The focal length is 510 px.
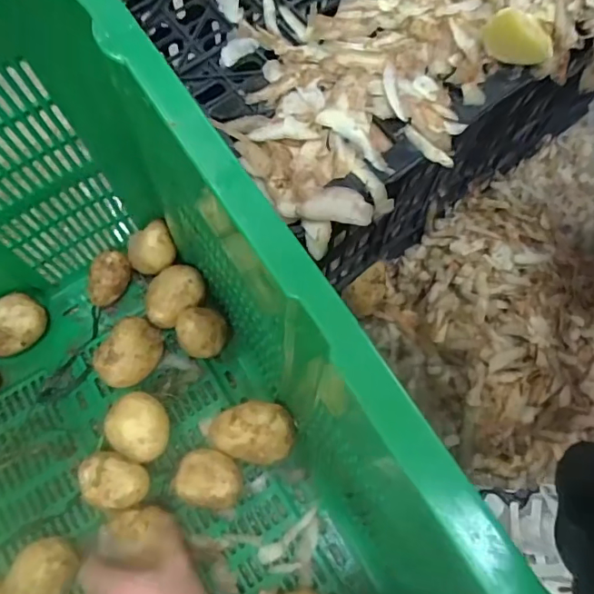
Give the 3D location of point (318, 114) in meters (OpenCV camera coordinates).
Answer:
(0.017, -0.143, 0.400)

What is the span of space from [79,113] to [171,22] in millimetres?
111

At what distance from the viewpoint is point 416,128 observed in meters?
0.399

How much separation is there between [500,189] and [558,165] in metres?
0.109

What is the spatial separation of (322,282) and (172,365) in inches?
14.89

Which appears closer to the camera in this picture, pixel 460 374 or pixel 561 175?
pixel 460 374

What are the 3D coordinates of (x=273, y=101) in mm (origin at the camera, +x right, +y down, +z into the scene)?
(-19, -157, 409)

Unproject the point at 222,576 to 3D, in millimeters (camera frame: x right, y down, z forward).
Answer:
(-79, 297, 542)

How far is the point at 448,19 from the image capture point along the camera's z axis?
16.65 inches

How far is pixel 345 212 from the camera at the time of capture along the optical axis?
1.175 ft

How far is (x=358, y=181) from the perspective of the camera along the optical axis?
0.379 metres

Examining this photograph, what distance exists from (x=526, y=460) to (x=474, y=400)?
0.108 m

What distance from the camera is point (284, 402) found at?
1.849 feet

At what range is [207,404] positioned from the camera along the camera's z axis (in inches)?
23.47

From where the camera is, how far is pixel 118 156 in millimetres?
476

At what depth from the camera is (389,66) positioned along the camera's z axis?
1.345 ft

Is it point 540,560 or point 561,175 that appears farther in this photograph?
point 561,175

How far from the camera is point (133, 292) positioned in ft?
2.096

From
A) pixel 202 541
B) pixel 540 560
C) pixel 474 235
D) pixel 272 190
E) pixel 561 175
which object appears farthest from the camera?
pixel 561 175

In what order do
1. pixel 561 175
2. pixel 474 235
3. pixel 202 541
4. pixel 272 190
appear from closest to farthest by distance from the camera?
pixel 272 190, pixel 202 541, pixel 474 235, pixel 561 175

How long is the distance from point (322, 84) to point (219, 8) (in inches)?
4.76

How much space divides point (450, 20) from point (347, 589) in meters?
0.553

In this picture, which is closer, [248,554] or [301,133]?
[301,133]
